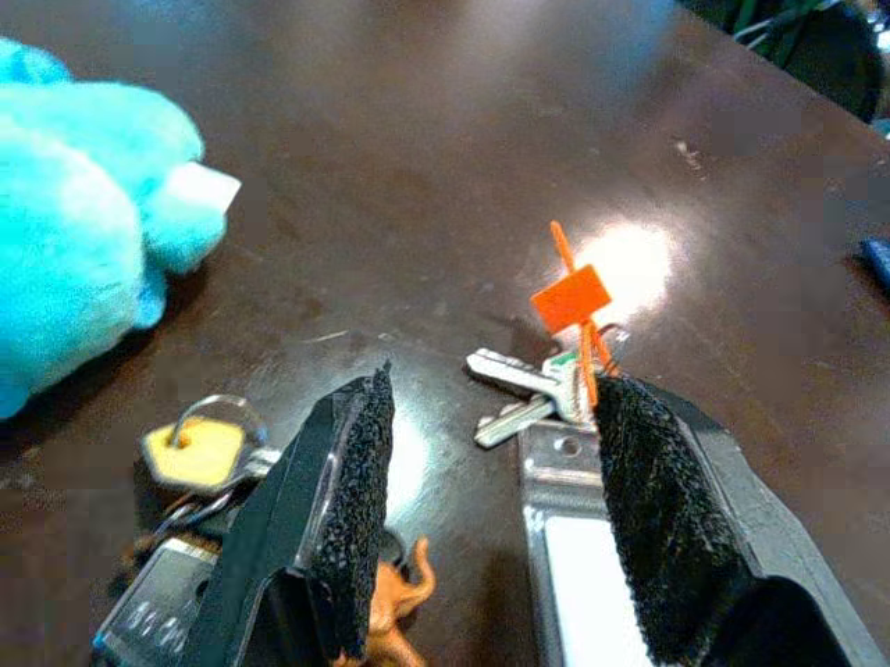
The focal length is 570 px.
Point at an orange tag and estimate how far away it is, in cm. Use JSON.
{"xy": [563, 305], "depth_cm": 17.4}
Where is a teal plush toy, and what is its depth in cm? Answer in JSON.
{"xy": [113, 207], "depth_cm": 11.5}
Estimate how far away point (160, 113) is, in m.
0.14
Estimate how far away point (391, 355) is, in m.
0.16
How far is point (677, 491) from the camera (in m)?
0.08
